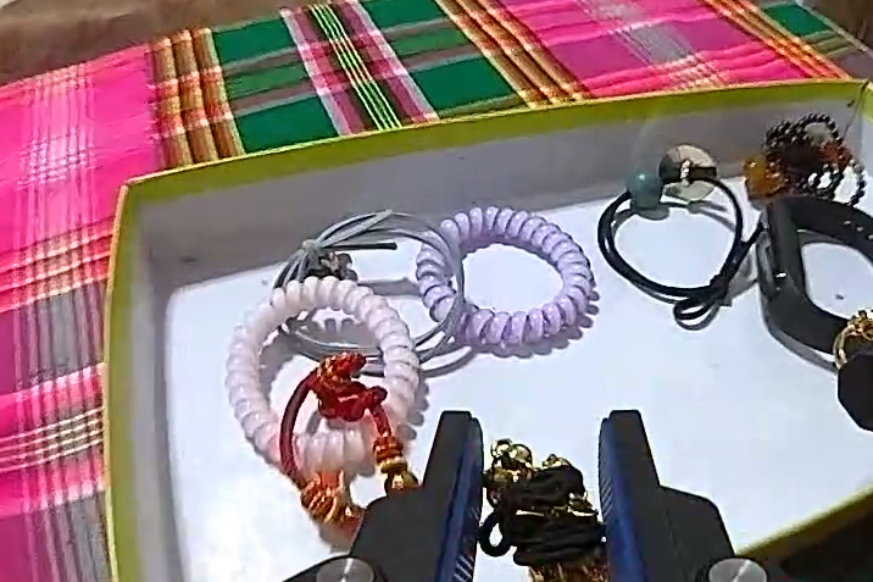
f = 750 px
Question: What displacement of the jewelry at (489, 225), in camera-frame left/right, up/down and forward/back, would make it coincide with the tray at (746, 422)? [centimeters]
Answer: 7.3 cm right, 5.5 cm down, 3.9 cm back

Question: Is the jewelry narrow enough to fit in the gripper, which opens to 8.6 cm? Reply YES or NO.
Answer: YES

